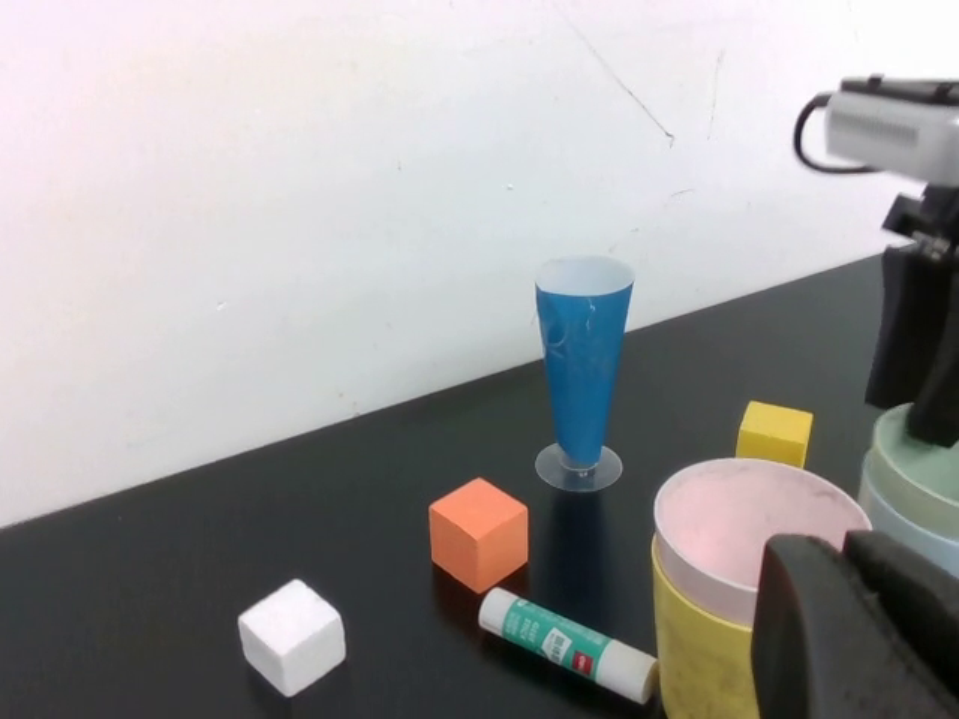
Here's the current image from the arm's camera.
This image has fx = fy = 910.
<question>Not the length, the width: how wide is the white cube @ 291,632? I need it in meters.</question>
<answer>~0.045 m.</answer>
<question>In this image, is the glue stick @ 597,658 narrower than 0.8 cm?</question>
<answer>No.</answer>
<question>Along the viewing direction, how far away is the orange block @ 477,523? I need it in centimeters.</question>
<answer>~44.9 cm.</answer>
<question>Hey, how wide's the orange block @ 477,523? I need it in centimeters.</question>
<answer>~5.6 cm.</answer>
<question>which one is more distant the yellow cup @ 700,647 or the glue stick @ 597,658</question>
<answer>The glue stick.</answer>
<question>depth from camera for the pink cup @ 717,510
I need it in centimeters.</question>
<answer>~36.9 cm.</answer>
